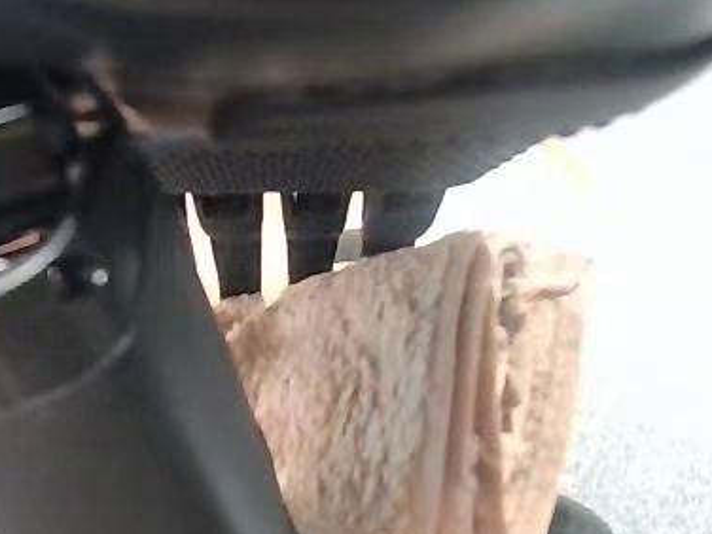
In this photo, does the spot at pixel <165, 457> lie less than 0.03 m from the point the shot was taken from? nope
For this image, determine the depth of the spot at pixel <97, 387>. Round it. 6 cm
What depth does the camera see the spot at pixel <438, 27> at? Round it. 5 cm
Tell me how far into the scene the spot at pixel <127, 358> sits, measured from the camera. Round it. 6 cm
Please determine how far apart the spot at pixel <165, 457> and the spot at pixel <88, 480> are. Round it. 1 cm
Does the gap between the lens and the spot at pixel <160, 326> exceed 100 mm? nope
